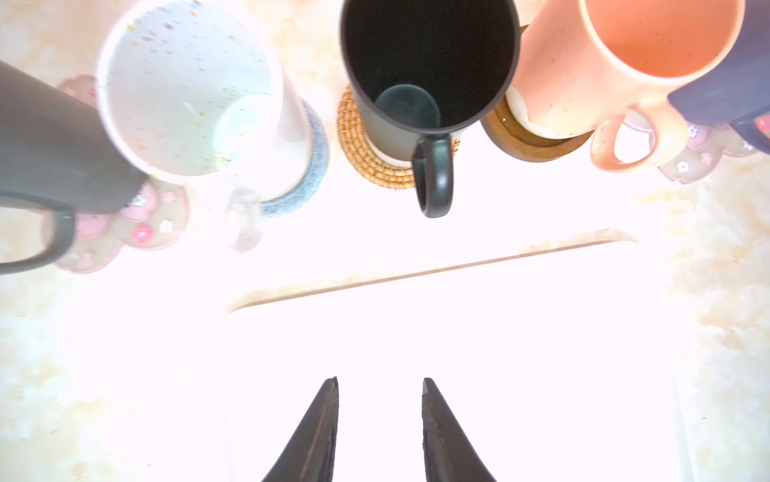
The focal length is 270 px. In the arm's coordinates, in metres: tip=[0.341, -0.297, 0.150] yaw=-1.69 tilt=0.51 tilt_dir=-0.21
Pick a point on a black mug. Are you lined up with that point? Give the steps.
Black mug: pixel (421, 109)
Going straight down, the gripper lands at: (373, 306)
Error right in the picture ≈ 0.041 m
Error up in the picture ≈ 0.155 m
Picture right, in the arm's axes = (cos(yaw), sin(yaw)) = (cos(-1.69), sin(-1.69)) = (-0.119, -0.993)
Picture up, in the arm's axes = (-sin(yaw), cos(yaw)) = (0.993, -0.119)
Move = error right × picture right + error up × picture up = 0.041 × (-0.119, -0.993) + 0.155 × (0.993, -0.119) = (0.149, -0.059) m
New position = tip + move = (0.341, -0.297) + (0.149, -0.059) = (0.490, -0.356) m
Length of the move = √(0.149² + (-0.059)²) = 0.160 m
Lined up (within 0.02 m)? 0.160 ≥ 0.02, so no
